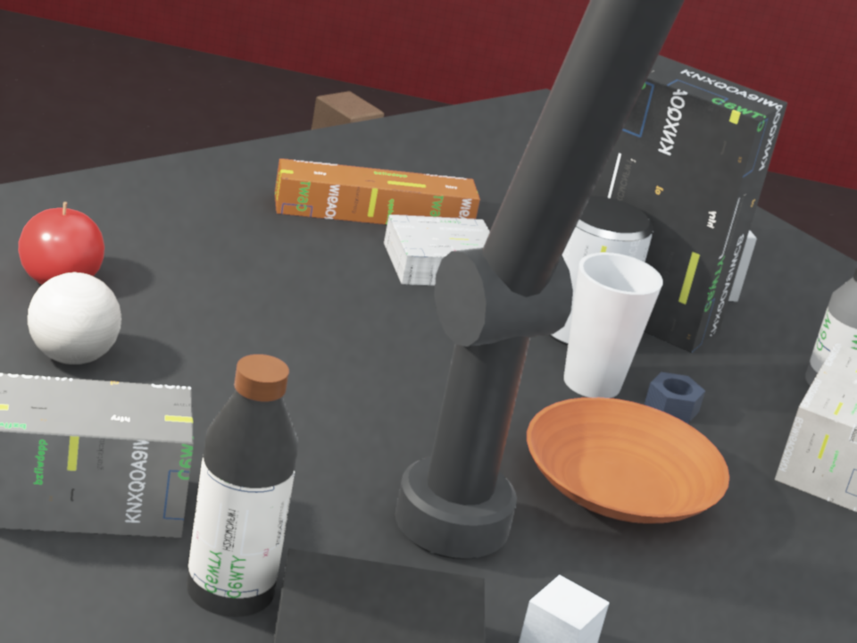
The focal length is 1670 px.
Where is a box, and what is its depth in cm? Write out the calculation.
Pixel: (370, 193)
Edge pixels: (276, 185), (478, 207)
Apparent span = √((478 − 276)² + (207 − 185)²) = 203 px
Physical span ≈ 18.4 cm
Distance = focal length × physical span ÷ apparent span = 1670 × 18.4 ÷ 203 = 151.4 cm
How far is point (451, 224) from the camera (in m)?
1.48
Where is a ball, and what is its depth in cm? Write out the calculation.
Pixel: (74, 318)
Edge pixels: (29, 318), (120, 318)
Apparent span = 120 − 29 = 91 px
Physical span ≈ 6.5 cm
Distance = focal length × physical span ÷ apparent span = 1670 × 6.5 ÷ 91 = 119.3 cm
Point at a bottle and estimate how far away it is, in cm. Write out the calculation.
Pixel: (244, 494)
Edge pixels: (200, 479), (290, 492)
Apparent span = √((290 − 200)² + (492 − 479)²) = 91 px
Physical span ≈ 5.4 cm
Distance = focal length × physical span ÷ apparent span = 1670 × 5.4 ÷ 91 = 99.1 cm
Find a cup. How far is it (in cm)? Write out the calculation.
Pixel: (608, 321)
Edge pixels: (602, 398), (623, 255)
Apparent span = √((623 − 602)² + (398 − 255)²) = 145 px
Physical span ≈ 11.3 cm
Distance = focal length × physical span ÷ apparent span = 1670 × 11.3 ÷ 145 = 130.1 cm
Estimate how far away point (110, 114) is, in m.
3.84
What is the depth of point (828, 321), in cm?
137.3
